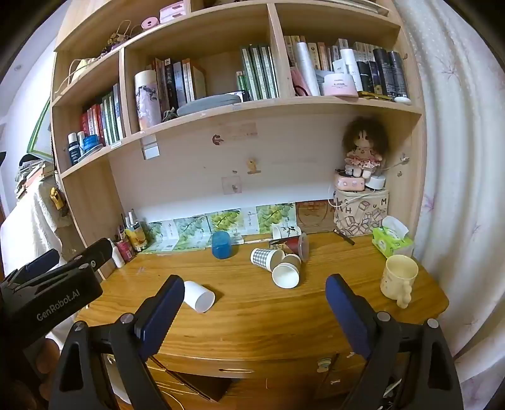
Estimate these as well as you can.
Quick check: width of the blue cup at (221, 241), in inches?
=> about 2.7 inches
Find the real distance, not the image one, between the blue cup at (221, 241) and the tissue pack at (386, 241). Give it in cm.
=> about 54.1 centimeters
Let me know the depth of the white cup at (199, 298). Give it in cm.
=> about 42.9 centimeters
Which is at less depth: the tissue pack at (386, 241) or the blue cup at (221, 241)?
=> the tissue pack
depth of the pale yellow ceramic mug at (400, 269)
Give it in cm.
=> about 38.8 centimeters
